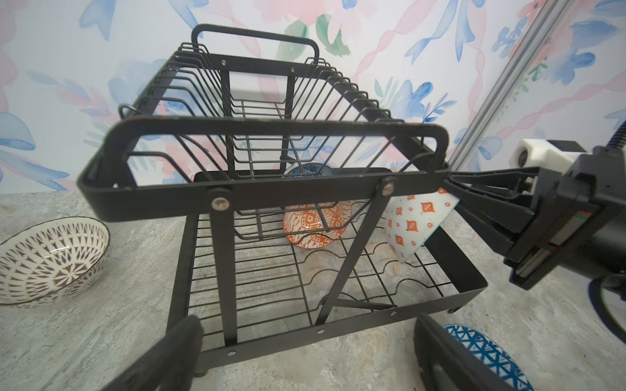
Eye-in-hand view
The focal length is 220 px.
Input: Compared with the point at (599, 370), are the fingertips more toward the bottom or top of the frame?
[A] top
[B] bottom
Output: A
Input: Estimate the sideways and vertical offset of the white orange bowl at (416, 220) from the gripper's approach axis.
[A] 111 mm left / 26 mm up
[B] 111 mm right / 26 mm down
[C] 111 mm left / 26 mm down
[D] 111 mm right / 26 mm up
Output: B
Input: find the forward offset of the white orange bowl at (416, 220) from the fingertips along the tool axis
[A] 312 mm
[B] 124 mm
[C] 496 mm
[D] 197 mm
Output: B
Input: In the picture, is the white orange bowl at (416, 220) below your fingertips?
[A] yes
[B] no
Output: B
